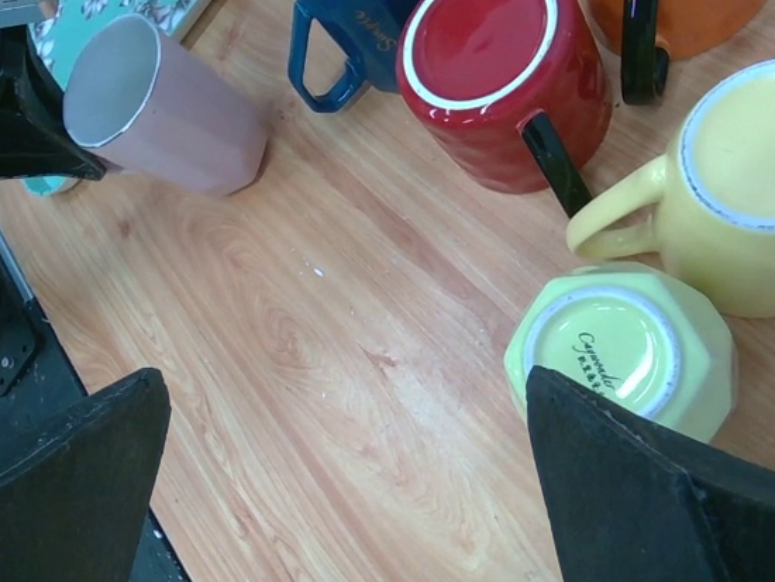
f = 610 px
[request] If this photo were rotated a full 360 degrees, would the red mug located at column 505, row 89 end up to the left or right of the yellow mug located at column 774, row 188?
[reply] Left.
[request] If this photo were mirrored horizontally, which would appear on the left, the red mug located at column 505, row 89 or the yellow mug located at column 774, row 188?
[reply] The yellow mug.
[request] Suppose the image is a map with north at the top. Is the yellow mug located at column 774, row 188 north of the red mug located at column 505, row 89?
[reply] No.
